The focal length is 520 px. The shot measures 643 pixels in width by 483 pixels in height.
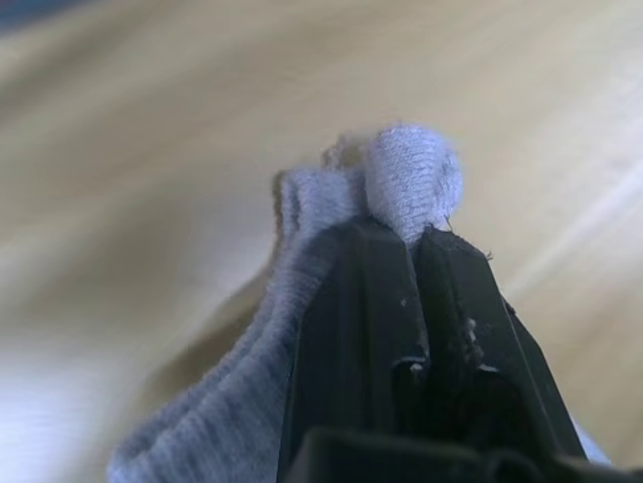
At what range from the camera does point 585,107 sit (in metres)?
0.149

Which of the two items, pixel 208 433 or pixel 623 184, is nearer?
pixel 208 433

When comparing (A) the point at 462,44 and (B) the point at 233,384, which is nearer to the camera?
(B) the point at 233,384

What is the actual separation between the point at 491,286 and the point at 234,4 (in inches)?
3.86

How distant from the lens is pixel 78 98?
0.395ft

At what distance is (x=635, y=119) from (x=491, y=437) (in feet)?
0.440

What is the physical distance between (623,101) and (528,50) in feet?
0.116

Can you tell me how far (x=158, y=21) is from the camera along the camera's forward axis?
4.97 inches

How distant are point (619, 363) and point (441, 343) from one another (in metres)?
0.092

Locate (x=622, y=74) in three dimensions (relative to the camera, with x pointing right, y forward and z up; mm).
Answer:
(95, 156, 53)

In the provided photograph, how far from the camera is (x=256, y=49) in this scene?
0.128 meters

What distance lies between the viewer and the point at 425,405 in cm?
6.7

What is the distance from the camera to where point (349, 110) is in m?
0.130

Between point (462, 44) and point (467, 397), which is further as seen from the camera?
point (462, 44)

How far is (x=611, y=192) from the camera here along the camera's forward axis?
14.5 cm

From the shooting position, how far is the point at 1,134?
11.7 cm

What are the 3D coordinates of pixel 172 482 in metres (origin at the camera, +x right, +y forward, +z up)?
(-0.021, 0.078, -0.034)

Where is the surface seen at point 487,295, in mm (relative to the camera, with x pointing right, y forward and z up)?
(23, 73, -8)

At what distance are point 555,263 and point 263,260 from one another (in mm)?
76

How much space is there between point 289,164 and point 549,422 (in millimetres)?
82

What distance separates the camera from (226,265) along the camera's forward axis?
117 millimetres
